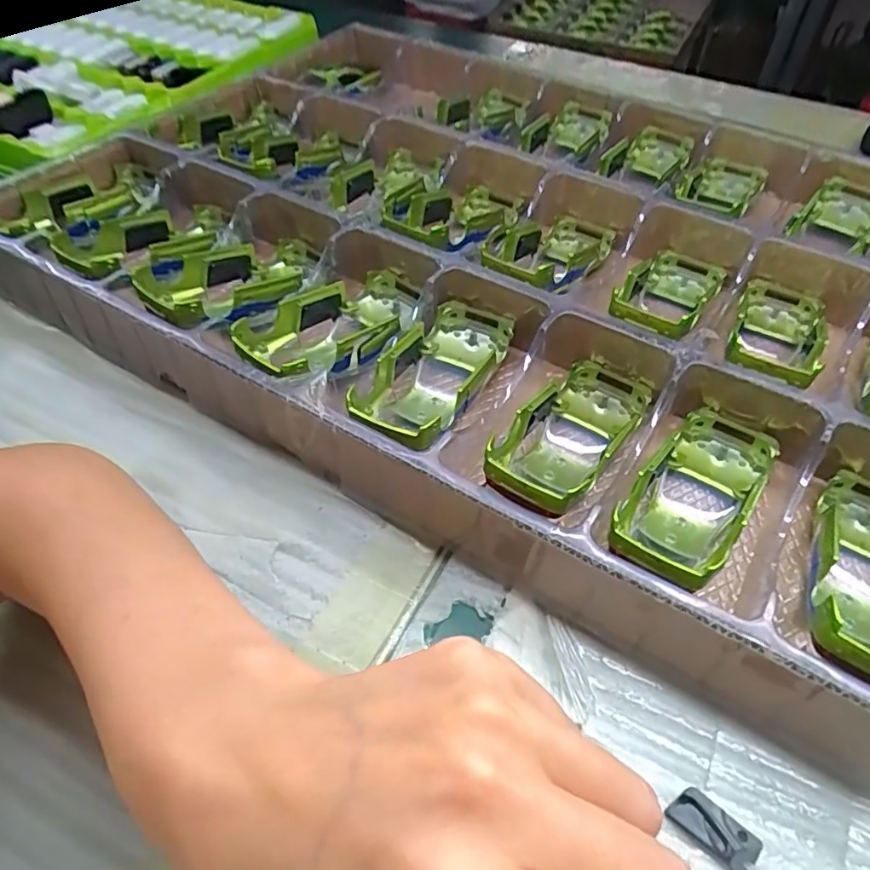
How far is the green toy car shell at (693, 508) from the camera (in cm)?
29.6
